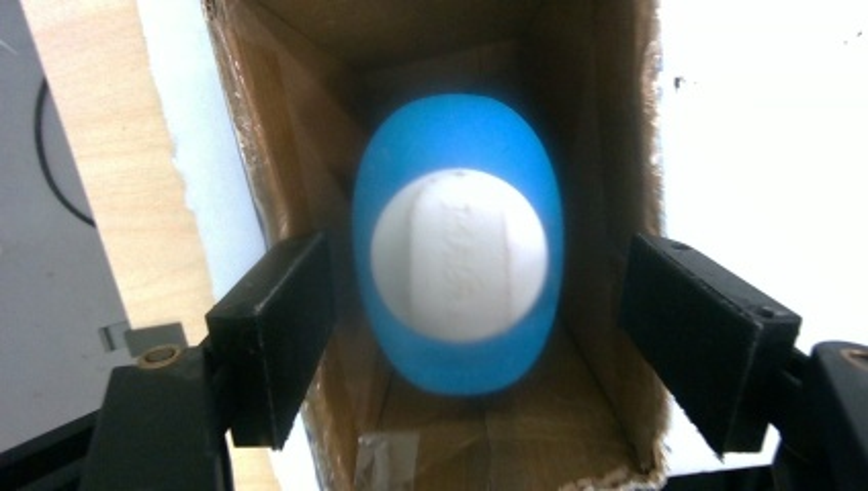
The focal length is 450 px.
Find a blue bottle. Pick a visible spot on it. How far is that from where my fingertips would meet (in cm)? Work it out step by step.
Where the fingertips would meet: pixel (472, 275), depth ≈ 11.4 cm
Blue bottle: pixel (457, 240), depth ≈ 7.4 cm
Ahead = object depth - fingertip depth = 7.4 - 11.4 = -4.0 cm
Right of the fingertips ≈ -0.6 cm
Down from the fingertips ≈ -0.8 cm
Distance = √(ahead² + right² + down²) = √((-4.0)² + (-0.6)² + (-0.8)²) = 4.1 cm
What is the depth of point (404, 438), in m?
0.146
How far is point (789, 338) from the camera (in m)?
0.065
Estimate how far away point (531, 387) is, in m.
0.161
